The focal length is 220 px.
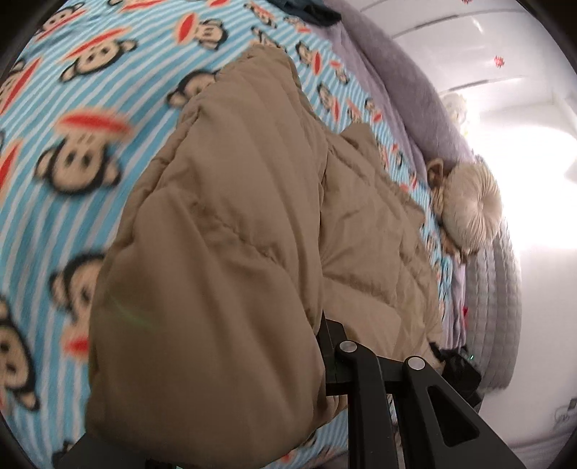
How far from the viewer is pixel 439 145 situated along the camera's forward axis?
2.223 feet

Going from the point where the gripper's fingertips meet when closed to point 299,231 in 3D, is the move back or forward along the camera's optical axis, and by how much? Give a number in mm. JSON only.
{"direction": "back", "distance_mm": 35}

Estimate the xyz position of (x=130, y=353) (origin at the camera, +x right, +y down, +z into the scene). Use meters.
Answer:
(-0.043, 0.029, 0.043)

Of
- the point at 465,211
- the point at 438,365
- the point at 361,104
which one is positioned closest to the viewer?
the point at 438,365

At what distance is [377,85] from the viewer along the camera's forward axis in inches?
22.03

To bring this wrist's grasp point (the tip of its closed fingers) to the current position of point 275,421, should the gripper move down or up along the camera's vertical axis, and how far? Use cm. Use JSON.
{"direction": "down", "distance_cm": 2.3}

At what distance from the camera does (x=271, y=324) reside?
6.9cm

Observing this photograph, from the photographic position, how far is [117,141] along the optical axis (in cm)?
10.7

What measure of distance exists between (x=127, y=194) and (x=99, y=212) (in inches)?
0.90

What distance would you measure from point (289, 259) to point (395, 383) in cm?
6.5

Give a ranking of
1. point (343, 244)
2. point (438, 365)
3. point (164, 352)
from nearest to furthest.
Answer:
point (164, 352) < point (343, 244) < point (438, 365)

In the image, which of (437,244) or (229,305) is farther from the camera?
(437,244)

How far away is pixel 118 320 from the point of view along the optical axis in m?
0.047

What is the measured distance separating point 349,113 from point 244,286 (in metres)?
0.411

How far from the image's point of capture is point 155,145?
0.128 m

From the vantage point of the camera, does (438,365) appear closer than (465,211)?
Yes

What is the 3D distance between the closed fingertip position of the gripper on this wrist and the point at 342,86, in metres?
0.441

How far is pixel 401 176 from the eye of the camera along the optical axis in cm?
54.0

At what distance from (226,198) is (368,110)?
0.517 m

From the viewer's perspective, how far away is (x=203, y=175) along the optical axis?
70 millimetres

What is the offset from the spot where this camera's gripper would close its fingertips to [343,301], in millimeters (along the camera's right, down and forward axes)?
(40, 7, 32)

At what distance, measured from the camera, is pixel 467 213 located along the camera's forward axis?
656mm

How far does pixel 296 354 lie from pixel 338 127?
34.5 centimetres

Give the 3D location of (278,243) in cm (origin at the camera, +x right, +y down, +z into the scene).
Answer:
(-0.5, -0.1, 8.4)

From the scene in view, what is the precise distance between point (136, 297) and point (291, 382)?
0.055 metres

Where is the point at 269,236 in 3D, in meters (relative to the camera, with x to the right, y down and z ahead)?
(-0.007, -0.003, 0.081)

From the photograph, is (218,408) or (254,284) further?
(254,284)
